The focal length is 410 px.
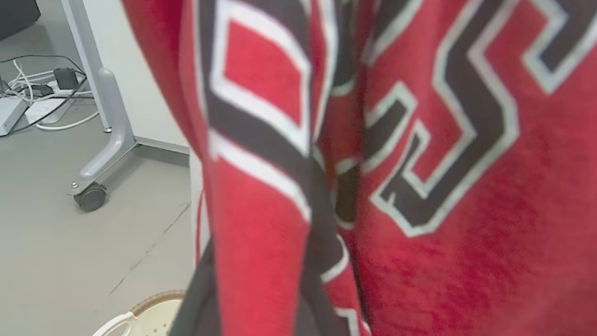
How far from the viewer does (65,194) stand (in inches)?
33.87

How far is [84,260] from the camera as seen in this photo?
2.345 feet

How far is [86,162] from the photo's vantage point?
955 millimetres

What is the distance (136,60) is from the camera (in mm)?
773

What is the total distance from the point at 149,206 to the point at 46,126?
517mm

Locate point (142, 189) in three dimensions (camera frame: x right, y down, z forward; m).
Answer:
(-0.351, 0.046, 0.872)

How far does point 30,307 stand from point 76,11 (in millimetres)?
557

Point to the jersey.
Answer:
(478, 134)

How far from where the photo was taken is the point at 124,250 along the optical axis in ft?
2.41

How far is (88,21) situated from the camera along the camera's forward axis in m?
0.75

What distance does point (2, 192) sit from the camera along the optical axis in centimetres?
86.6

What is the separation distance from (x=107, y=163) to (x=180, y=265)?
303 mm

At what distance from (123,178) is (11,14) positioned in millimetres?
1417

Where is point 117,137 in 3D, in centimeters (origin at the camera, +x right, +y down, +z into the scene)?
(-41.1, -6.9, 87.9)

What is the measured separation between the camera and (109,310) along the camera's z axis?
2.085 ft
